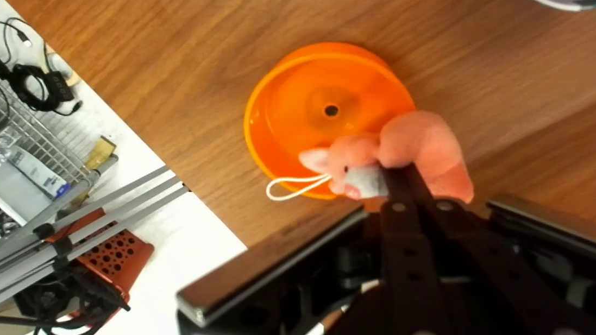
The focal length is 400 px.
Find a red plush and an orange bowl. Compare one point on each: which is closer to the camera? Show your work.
Red plush: at (427, 143), depth ~ 16.6 cm
Orange bowl: at (311, 75), depth ~ 21.2 cm
Depths: 16.6 < 21.2
Answer: red plush
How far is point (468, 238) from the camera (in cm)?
10.3
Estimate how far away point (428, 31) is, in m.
0.203
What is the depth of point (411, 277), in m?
0.087
